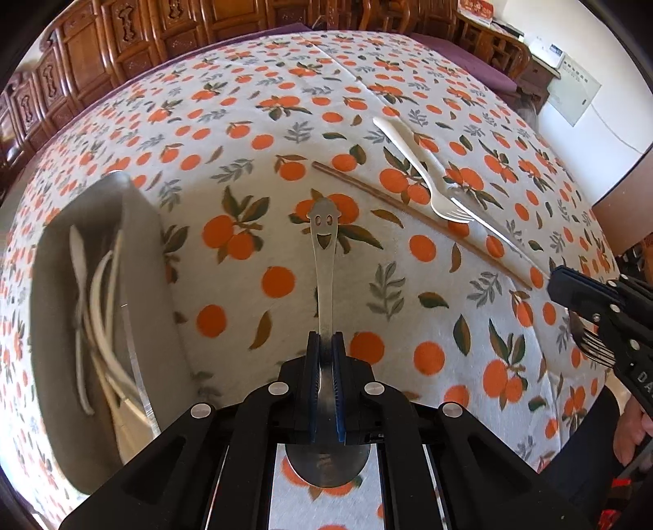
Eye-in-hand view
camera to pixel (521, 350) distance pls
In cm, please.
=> About 14.2 centimetres.
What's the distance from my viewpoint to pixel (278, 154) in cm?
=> Looks like 19.4 centimetres.
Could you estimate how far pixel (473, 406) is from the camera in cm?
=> Around 12.9 centimetres.
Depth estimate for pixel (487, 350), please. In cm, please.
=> I'd estimate 14.2 centimetres.
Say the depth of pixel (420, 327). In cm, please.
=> Estimated at 14.7 centimetres.
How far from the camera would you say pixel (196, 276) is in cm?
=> 15.3 centimetres, roughly.
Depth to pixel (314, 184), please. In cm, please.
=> The camera is 18.2 centimetres from pixel (314, 184).
